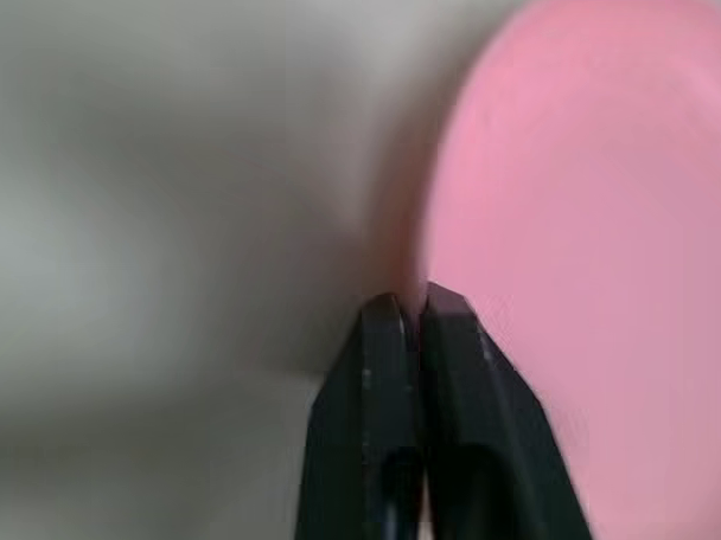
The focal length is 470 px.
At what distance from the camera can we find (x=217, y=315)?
8.7 cm

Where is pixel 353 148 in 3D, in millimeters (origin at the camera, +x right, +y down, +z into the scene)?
(-1, -28, 107)

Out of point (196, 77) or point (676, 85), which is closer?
point (196, 77)

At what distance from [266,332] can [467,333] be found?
0.127ft

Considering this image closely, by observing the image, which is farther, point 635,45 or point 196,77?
point 635,45

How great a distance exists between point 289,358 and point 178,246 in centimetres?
3.0

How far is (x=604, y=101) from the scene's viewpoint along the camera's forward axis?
0.473ft

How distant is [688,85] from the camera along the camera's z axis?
0.160 m

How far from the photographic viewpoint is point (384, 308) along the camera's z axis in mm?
85

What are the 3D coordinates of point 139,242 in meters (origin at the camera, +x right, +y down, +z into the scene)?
(-0.039, -0.005, 0.082)

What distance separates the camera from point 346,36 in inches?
4.39

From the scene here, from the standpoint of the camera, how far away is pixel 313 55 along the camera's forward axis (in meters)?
0.106

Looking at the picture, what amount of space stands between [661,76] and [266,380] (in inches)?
6.15

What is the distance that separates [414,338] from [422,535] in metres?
0.031

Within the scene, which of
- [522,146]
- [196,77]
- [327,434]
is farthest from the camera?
[522,146]

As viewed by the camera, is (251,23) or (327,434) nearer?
(327,434)

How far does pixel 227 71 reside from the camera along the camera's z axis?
9.5 cm

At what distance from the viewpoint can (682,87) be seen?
0.159 meters

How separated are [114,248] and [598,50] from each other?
137 millimetres

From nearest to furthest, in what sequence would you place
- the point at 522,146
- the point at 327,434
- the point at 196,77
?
the point at 327,434 < the point at 196,77 < the point at 522,146

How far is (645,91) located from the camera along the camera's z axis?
5.97 inches

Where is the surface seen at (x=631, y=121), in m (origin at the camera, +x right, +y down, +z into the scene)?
(0.088, -0.048, 0.152)

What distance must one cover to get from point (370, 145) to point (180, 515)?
0.083 meters
